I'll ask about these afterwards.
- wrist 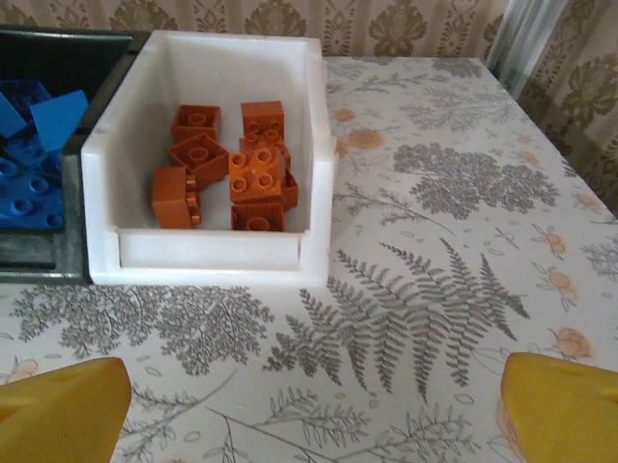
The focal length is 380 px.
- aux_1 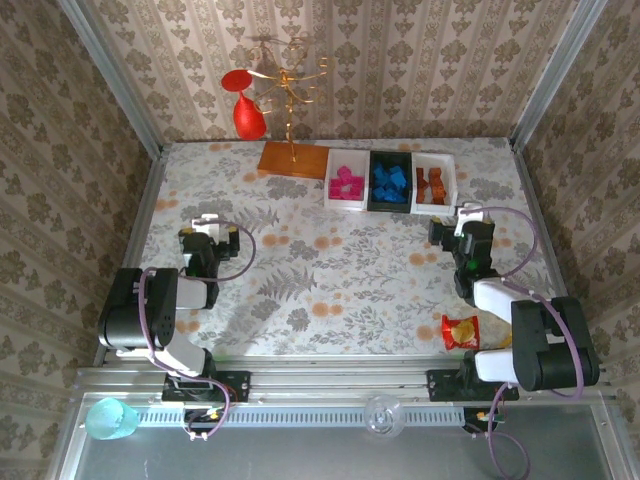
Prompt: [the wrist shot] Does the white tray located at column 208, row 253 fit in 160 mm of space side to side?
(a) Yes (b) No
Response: (a)

